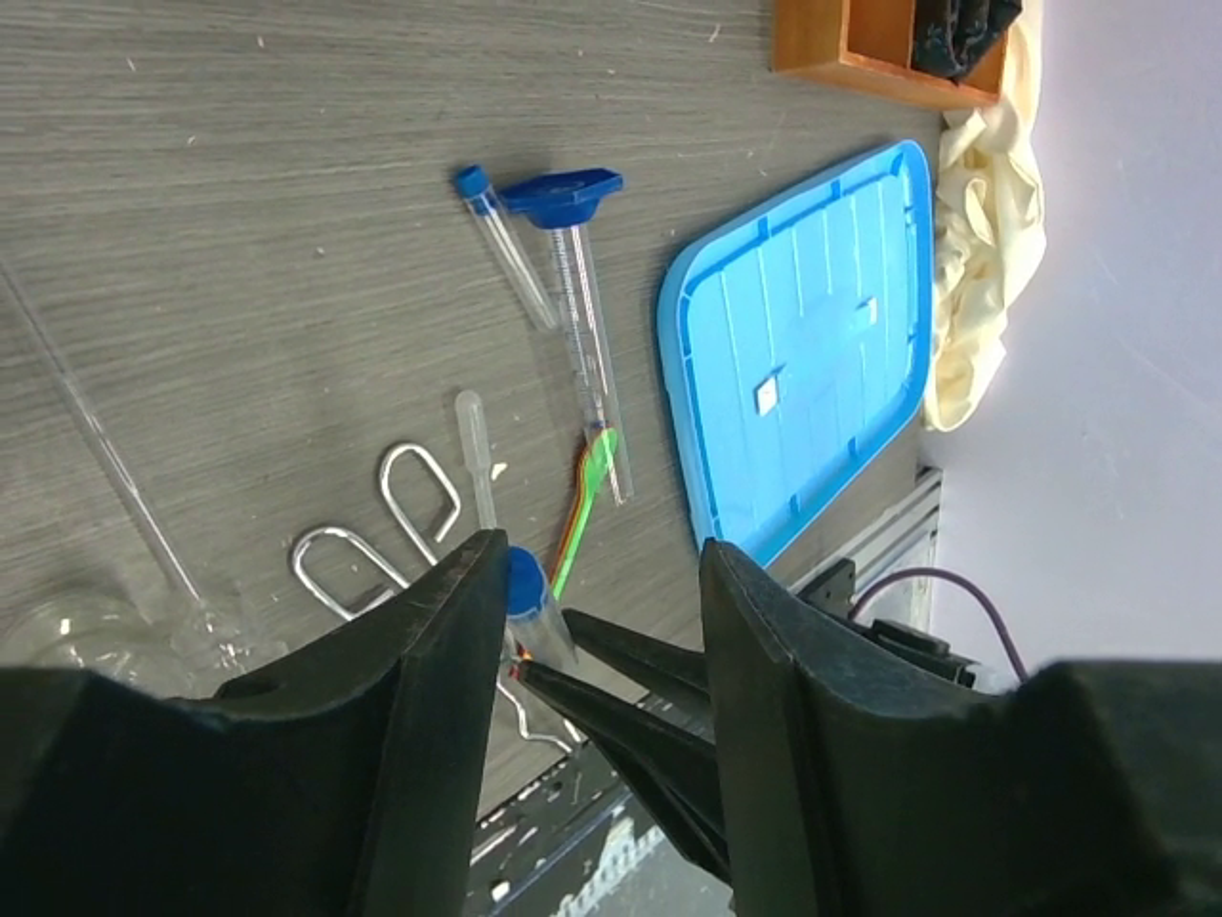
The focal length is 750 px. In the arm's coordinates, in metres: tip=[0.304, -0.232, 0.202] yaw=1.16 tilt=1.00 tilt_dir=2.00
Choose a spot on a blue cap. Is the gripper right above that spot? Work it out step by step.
Blue cap: at (562, 199)
Spot straight below the gripper: (239, 432)
Error right in the image ≈ 0.114 m
Error up in the image ≈ 0.089 m
Image right, in the arm's axes = (cos(yaw), sin(yaw)) = (cos(1.16), sin(1.16)) = (0.399, 0.917)
Image up, in the arm's axes = (-sin(yaw), cos(yaw)) = (-0.917, 0.399)
Move = error right · image right + error up · image up = 0.114 · (0.399, 0.917) + 0.089 · (-0.917, 0.399) = (-0.036, 0.140) m
Goal = tip + move = (0.304, -0.232) + (-0.036, 0.140) = (0.268, -0.092) m
Length of the move = √((-0.036)² + 0.140²) = 0.145 m
Lined up (within 0.02 m)? 0.145 ≥ 0.02, so no
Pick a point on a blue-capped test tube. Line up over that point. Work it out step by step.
Blue-capped test tube: at (472, 186)
Spot straight below the gripper: (239, 432)
Error right in the image ≈ 0.096 m
Error up in the image ≈ 0.097 m
Image right, in the arm's axes = (cos(yaw), sin(yaw)) = (cos(1.16), sin(1.16)) = (0.399, 0.917)
Image up, in the arm's axes = (-sin(yaw), cos(yaw)) = (-0.917, 0.399)
Move = error right · image right + error up · image up = 0.096 · (0.399, 0.917) + 0.097 · (-0.917, 0.399) = (-0.051, 0.127) m
Goal = tip + move = (0.304, -0.232) + (-0.051, 0.127) = (0.253, -0.105) m
Length of the move = √((-0.051)² + 0.127²) = 0.137 m
Lined up before moving (within 0.02 m)? 0.137 ≥ 0.02, so no
